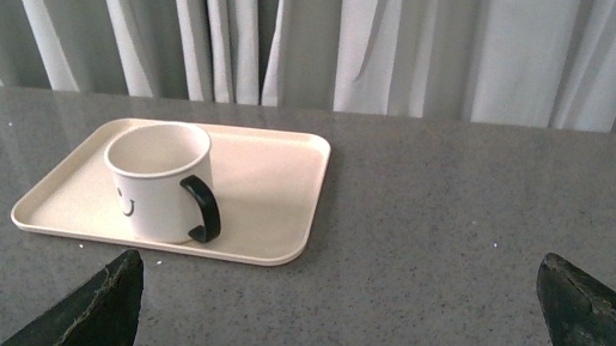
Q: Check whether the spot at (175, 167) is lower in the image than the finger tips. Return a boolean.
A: false
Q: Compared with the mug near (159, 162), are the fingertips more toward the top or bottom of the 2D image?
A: bottom
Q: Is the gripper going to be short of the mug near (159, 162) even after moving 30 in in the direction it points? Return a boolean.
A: false
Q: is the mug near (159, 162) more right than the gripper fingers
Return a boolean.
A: false
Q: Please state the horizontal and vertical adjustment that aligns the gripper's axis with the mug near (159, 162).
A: 6.0 in to the left / 6.9 in down
